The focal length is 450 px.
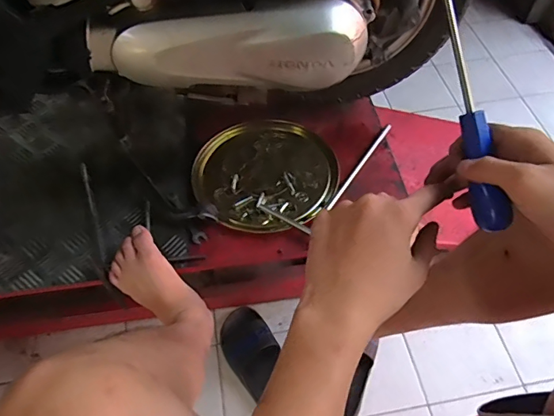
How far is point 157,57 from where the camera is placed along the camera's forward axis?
1.952 ft

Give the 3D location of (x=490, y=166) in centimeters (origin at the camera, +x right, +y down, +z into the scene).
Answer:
(15.0, -2.9, 31.8)

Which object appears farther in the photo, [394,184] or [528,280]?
[394,184]

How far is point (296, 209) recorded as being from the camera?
77.9 cm

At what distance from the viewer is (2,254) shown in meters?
0.62

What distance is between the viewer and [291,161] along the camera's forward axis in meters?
0.85

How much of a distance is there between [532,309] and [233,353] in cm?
63.1

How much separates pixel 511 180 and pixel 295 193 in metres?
0.51

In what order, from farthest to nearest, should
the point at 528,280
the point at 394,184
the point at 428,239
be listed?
1. the point at 394,184
2. the point at 528,280
3. the point at 428,239

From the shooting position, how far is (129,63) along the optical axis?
59.6cm

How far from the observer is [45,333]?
1019mm

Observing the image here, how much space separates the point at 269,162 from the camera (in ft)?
2.79

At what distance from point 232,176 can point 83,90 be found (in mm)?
284

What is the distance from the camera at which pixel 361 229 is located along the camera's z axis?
1.073 ft

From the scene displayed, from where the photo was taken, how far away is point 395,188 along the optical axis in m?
0.81

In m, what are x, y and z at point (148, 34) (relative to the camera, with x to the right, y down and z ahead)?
(-0.165, -0.223, 0.586)

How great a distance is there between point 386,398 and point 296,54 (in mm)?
683

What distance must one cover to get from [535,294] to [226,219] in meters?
0.48

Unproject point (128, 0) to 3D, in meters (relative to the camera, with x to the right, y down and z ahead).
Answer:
(-0.183, -0.256, 0.559)

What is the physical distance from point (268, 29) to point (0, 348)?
2.977 feet

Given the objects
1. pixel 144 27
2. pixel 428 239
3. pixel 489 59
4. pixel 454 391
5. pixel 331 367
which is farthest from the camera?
pixel 489 59

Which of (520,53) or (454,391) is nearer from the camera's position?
(454,391)

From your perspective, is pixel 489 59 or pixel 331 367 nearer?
pixel 331 367
